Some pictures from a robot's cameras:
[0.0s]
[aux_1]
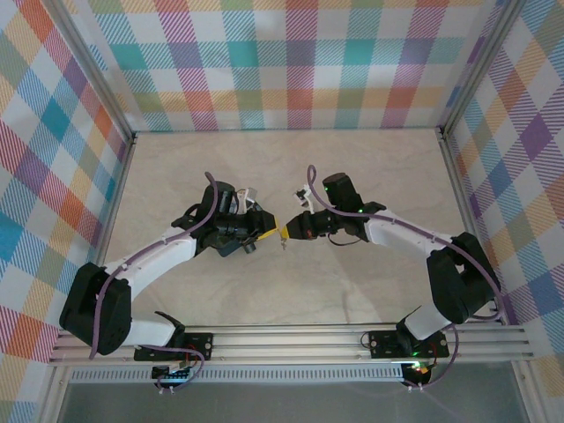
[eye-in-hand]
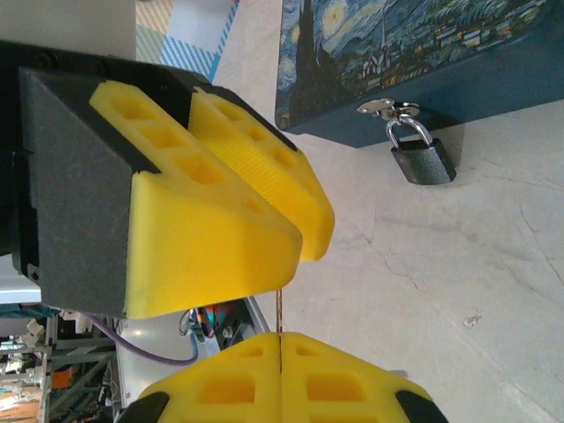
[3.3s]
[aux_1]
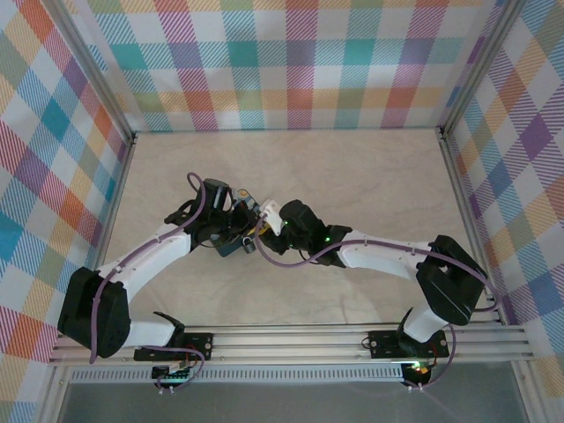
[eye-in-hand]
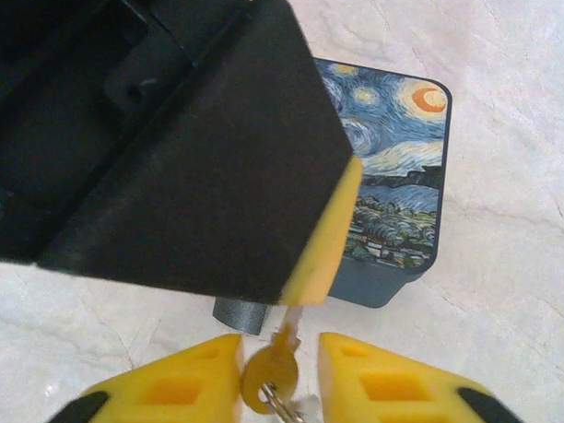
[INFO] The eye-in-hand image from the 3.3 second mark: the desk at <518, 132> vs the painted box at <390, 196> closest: the painted box
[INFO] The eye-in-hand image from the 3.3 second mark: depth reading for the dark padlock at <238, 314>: 0.210 metres
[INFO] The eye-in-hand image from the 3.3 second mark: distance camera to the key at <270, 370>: 0.090 metres
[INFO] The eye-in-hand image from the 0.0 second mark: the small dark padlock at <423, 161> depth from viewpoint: 0.217 metres
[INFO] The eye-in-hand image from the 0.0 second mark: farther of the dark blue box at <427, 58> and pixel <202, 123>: the dark blue box at <427, 58>
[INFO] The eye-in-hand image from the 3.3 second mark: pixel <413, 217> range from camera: 0.176 metres
